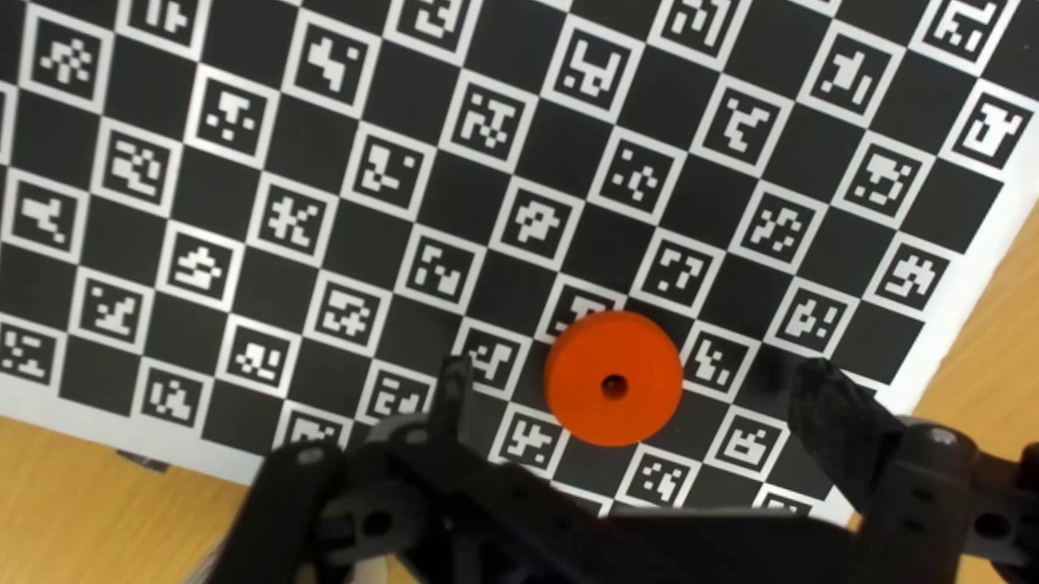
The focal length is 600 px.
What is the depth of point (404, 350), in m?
0.164
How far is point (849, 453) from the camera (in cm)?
13.2
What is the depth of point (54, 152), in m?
0.148
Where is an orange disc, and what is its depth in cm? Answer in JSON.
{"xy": [613, 422], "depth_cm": 15.9}
